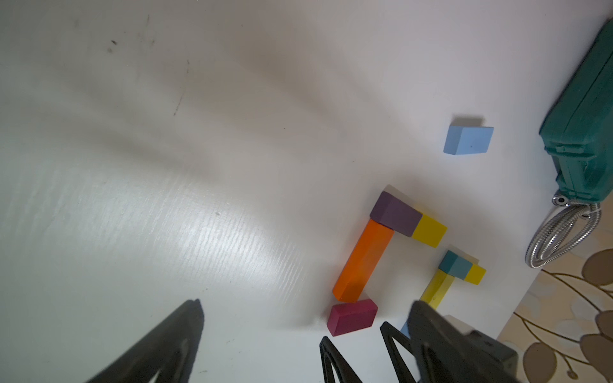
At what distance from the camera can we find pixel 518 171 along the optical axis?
1.092 feet

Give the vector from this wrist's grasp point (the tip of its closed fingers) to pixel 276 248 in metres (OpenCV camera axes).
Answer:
(-0.026, -0.002, 0.095)

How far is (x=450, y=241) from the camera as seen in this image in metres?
0.313

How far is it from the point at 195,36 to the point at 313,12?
3.06 inches

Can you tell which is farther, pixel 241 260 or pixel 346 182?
pixel 346 182

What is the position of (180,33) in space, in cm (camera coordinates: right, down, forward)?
(-7.1, -8.3, 12.0)

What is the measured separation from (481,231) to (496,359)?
25.1cm

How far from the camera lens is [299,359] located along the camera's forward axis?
25.2 cm

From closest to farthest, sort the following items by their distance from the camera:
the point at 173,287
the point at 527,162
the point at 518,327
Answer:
the point at 173,287, the point at 527,162, the point at 518,327

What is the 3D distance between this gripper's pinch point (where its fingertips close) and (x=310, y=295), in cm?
14.1

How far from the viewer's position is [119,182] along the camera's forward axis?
130 millimetres

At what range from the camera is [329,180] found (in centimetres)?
19.1

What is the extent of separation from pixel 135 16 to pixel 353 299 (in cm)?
27.5

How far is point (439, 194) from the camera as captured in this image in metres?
0.266

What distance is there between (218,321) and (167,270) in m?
0.066

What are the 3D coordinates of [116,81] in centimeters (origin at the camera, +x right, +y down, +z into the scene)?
(-10.3, -5.5, 11.6)

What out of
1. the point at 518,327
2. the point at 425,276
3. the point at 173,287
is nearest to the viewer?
the point at 173,287

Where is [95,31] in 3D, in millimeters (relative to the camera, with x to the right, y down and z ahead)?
(-105, -75, 107)

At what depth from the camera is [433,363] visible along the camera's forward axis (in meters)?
0.081

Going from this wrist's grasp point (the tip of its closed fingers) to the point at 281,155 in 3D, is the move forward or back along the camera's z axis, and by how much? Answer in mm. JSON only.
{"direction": "forward", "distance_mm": 70}

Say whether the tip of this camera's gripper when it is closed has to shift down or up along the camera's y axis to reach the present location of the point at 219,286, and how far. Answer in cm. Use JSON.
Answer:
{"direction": "down", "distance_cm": 2.4}

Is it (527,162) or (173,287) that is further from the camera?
(527,162)

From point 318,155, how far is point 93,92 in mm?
142

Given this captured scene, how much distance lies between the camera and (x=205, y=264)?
167 millimetres

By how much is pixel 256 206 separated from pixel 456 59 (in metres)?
0.231

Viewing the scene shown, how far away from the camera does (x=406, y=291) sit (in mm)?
306

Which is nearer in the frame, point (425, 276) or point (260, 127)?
point (260, 127)
